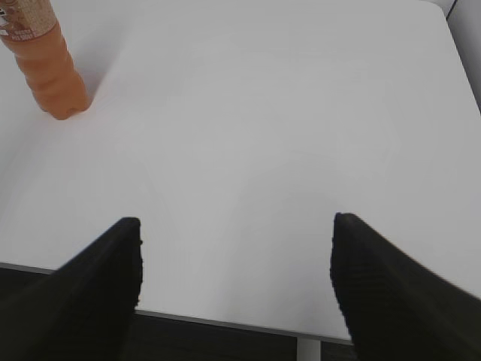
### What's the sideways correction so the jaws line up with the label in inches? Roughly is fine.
Left: 8 inches.

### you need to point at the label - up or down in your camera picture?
Up.

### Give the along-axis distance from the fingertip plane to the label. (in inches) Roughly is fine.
Roughly 11 inches.

